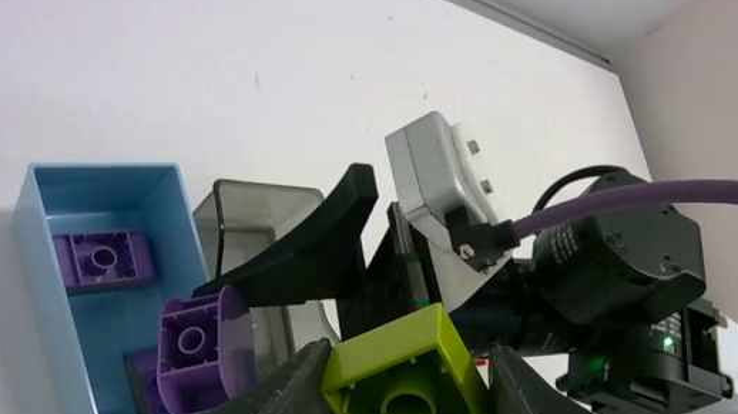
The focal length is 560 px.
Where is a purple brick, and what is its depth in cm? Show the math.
Pixel: (207, 362)
Opposite edges: (158, 355), (253, 350)
Size in pixels = √((253 - 158)² + (355 - 350)²) = 95 px
Physical size ≈ 4.5 cm
Depth = focal length × physical size / size in pixels = 560 × 4.5 / 95 = 26.5 cm
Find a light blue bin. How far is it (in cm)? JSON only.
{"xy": [93, 329], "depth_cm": 33.0}
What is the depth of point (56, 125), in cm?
35.1
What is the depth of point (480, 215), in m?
0.20
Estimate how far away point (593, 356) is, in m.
0.31
